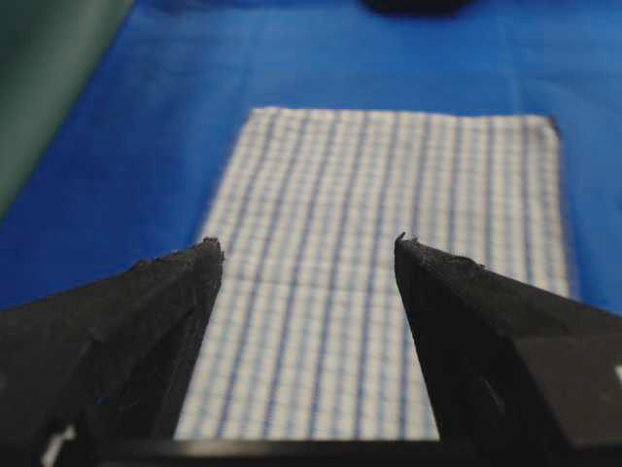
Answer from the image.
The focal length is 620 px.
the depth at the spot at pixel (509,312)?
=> Close to 10.3 cm.
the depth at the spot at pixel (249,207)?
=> Close to 49.5 cm.
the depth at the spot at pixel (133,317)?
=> Close to 10.3 cm.
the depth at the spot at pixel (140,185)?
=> Close to 52.3 cm.
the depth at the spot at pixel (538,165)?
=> Close to 50.0 cm.
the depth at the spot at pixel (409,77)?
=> Close to 59.8 cm.
